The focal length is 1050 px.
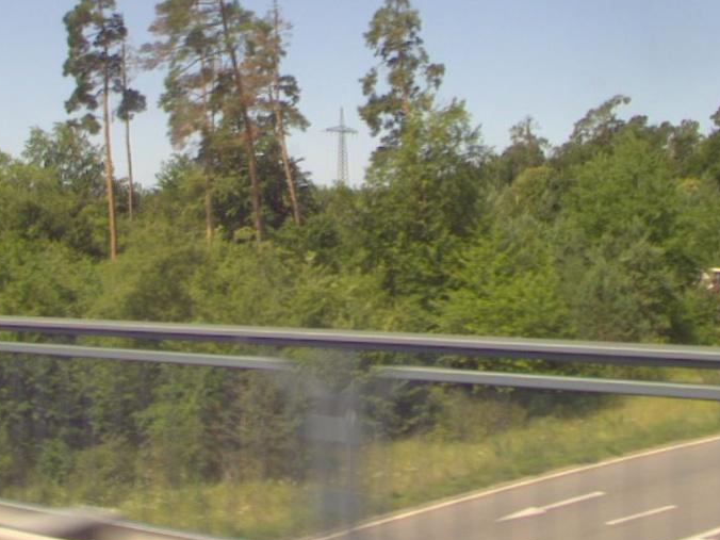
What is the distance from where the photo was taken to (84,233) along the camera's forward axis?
221 ft

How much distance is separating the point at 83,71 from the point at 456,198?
76.1 ft

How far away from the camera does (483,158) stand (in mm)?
61742

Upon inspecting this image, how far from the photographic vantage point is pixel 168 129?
54281 millimetres

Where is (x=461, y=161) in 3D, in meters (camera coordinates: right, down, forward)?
(5.79, -6.12, 62.46)

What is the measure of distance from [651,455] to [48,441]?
21656mm

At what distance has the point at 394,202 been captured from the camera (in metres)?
61.5

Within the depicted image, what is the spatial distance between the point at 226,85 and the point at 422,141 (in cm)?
1230

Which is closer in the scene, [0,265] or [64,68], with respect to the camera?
[0,265]

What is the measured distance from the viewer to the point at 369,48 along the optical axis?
2717 inches

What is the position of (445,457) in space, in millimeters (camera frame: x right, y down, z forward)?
(3291, 7209, 43119)

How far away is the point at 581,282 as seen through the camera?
6818cm

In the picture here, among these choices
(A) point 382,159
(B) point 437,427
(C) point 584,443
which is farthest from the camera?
(A) point 382,159

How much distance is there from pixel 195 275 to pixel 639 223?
39.7m

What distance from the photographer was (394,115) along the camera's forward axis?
7315 cm

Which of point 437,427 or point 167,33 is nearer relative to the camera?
point 437,427

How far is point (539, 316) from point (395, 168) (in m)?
15.5

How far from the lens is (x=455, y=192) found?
2364 inches

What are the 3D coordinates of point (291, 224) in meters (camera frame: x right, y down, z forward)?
(-4.51, -2.85, 67.07)

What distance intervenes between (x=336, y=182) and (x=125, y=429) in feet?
83.1

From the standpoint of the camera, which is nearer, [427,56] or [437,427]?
[437,427]

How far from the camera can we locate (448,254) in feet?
195

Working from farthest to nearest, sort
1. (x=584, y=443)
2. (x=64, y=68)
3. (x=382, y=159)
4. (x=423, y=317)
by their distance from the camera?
(x=382, y=159)
(x=64, y=68)
(x=423, y=317)
(x=584, y=443)
